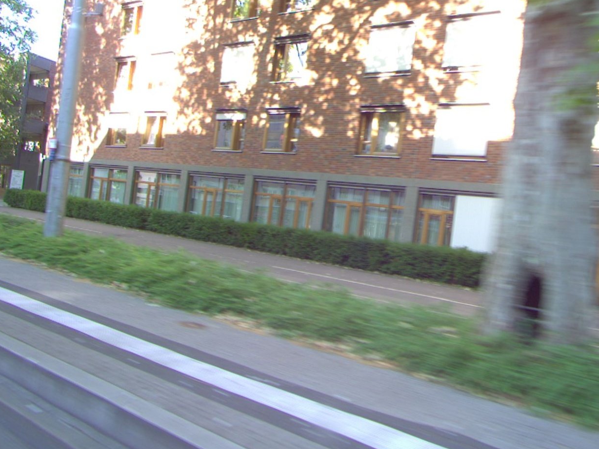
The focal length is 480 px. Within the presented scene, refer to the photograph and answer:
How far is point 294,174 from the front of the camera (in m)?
20.8

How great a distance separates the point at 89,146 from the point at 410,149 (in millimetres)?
21331

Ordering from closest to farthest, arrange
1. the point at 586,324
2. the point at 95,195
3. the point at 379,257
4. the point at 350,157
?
the point at 586,324
the point at 379,257
the point at 350,157
the point at 95,195

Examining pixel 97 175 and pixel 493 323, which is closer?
pixel 493 323

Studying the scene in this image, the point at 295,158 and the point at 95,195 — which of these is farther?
the point at 95,195

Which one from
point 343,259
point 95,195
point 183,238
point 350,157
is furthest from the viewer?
point 95,195

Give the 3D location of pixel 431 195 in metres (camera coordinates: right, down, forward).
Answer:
(4.75, -1.02, 16.81)

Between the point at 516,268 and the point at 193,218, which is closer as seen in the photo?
the point at 516,268

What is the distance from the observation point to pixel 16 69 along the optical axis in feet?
151

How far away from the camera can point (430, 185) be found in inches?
662

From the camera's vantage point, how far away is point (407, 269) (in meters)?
15.1

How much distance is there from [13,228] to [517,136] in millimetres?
9508

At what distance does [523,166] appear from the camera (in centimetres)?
424

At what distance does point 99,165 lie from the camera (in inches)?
1187

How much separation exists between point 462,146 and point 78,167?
964 inches

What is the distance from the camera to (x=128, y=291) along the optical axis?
273 inches

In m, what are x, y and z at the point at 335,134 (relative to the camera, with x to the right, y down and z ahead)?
(1.48, -3.50, 19.60)

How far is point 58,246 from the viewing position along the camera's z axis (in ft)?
28.4

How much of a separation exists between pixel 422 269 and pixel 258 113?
37.3 ft

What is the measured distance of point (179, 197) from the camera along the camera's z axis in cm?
2534

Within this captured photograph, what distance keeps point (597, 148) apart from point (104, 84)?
30.5 m

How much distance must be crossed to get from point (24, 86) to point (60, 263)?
48501mm

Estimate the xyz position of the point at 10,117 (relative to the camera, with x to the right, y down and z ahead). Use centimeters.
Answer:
(-2434, -877, 4525)
